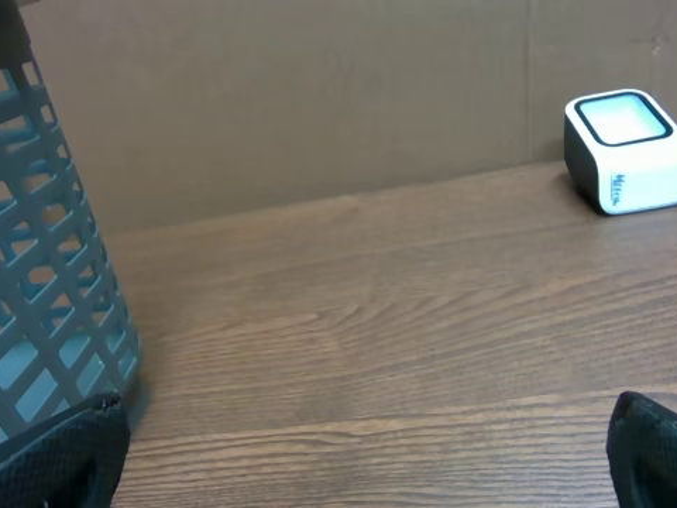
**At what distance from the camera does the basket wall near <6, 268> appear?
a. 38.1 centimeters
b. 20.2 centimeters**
b.

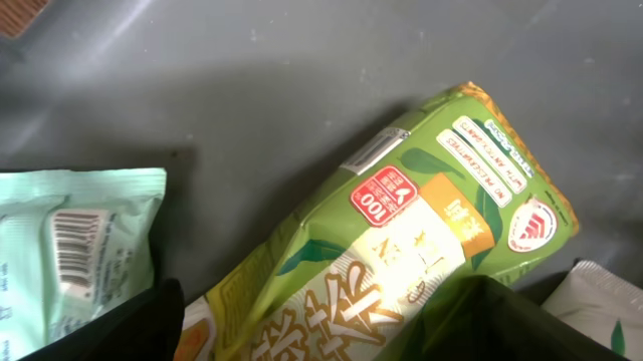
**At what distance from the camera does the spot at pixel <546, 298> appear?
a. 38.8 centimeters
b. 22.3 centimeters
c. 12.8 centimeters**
c.

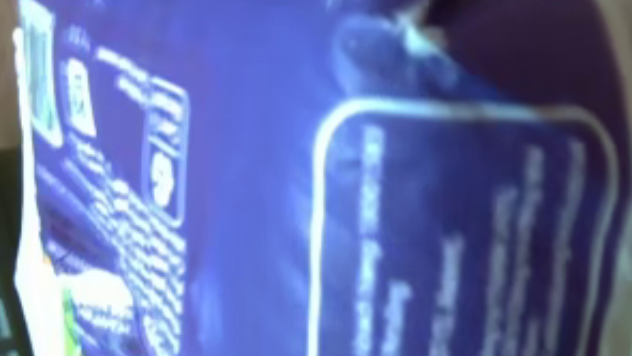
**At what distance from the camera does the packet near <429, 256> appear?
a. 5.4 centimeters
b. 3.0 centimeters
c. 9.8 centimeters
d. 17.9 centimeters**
a.

